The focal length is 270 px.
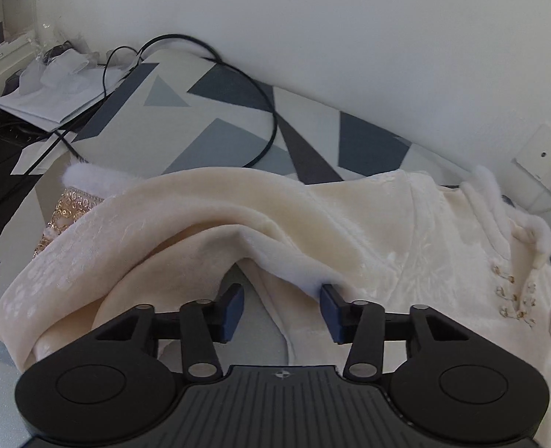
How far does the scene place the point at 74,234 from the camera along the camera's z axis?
112 millimetres

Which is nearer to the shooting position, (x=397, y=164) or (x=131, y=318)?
(x=131, y=318)

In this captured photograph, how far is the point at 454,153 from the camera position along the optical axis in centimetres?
33.8

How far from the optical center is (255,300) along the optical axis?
0.522ft

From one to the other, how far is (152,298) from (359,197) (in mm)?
146

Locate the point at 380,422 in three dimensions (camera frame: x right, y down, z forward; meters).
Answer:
(0.021, 0.040, 0.041)

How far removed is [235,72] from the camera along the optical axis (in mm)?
320

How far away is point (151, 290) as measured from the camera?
0.416 feet

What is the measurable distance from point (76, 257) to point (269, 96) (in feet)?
0.937

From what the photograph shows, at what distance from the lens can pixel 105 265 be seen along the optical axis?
11.3 cm

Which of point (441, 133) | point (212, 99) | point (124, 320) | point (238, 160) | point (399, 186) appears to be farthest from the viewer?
point (441, 133)

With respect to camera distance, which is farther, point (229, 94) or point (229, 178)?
point (229, 94)

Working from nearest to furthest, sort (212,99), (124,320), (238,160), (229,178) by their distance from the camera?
(124,320)
(229,178)
(238,160)
(212,99)

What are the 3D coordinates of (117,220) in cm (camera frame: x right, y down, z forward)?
(-8.0, -0.2, 12.2)

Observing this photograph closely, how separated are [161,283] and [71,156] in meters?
0.189

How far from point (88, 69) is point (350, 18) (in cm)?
37.1

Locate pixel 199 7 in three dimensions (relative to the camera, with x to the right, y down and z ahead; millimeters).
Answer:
(-102, -283, 264)

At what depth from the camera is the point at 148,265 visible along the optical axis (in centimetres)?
12.6

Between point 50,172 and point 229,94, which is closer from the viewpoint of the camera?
point 50,172

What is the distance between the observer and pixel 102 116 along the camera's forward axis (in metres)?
0.241

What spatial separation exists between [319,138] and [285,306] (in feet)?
0.669

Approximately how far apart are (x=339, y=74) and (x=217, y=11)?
181 mm

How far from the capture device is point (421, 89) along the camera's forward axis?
0.288 metres
